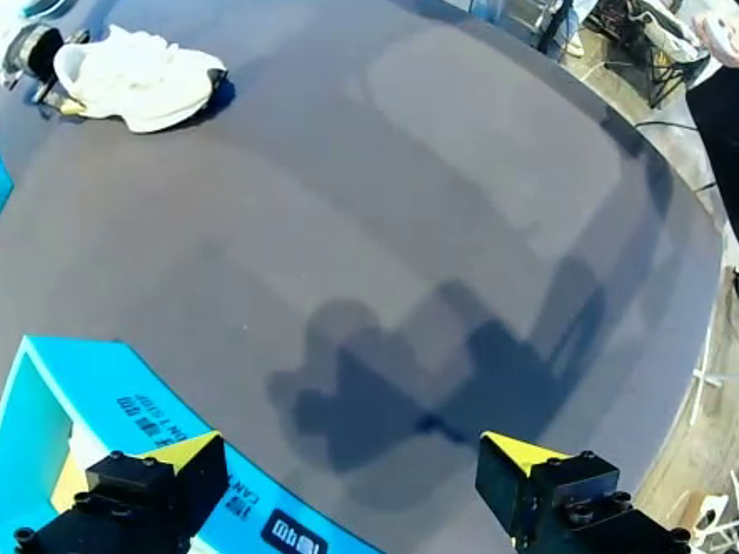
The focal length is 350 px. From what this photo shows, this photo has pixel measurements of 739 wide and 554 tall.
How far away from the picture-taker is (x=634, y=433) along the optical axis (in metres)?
0.302

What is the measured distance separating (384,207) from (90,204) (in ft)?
1.210

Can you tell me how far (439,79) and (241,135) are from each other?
246 mm

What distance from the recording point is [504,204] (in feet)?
1.149

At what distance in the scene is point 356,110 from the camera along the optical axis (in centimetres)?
36.8

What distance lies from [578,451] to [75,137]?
782mm

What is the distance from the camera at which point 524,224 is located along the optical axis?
1.138ft

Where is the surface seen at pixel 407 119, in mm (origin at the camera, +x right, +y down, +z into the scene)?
(44, -177, 367)

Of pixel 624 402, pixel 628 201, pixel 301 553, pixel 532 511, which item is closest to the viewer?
pixel 532 511

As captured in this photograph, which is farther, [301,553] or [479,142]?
[479,142]

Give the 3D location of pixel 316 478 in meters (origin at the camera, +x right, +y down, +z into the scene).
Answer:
(-0.049, 0.187, 0.289)

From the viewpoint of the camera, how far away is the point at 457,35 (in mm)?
402

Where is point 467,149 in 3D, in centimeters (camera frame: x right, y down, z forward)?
(10.9, -14.2, 36.2)

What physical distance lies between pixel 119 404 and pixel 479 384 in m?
0.316

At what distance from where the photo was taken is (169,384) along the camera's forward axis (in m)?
0.301

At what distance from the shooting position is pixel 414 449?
0.297 meters

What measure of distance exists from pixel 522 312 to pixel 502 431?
11.8 centimetres

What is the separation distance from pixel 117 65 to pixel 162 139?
0.122m

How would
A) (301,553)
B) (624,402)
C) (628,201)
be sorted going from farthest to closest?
(628,201) → (624,402) → (301,553)

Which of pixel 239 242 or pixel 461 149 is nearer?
pixel 239 242

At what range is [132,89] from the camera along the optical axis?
30.7cm

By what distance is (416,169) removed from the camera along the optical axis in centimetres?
35.4

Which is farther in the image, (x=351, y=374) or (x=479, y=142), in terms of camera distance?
(x=479, y=142)
